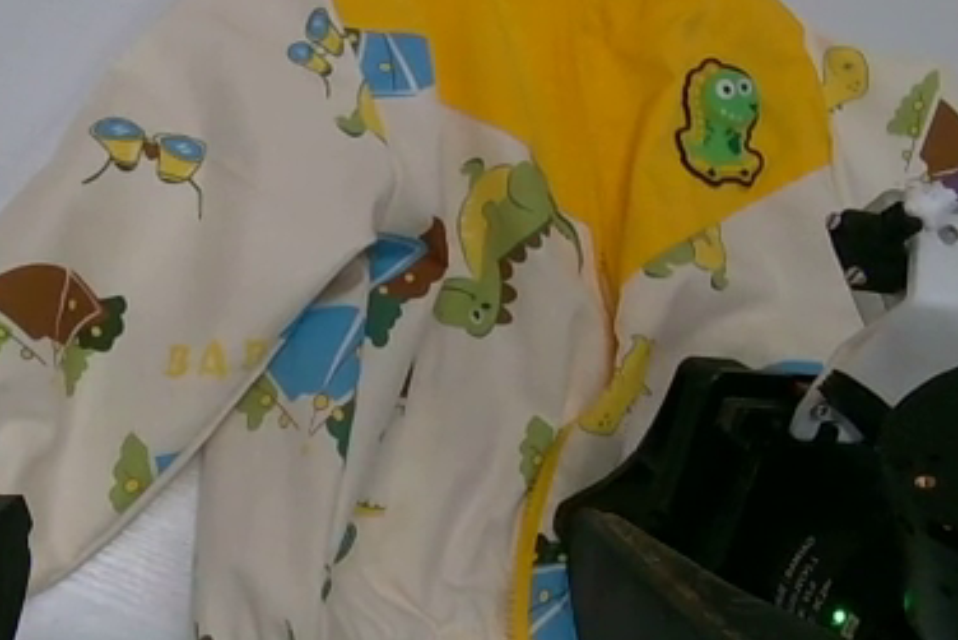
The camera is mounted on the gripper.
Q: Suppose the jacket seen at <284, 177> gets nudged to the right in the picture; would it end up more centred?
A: yes
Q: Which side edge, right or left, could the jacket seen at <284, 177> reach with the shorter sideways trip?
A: left
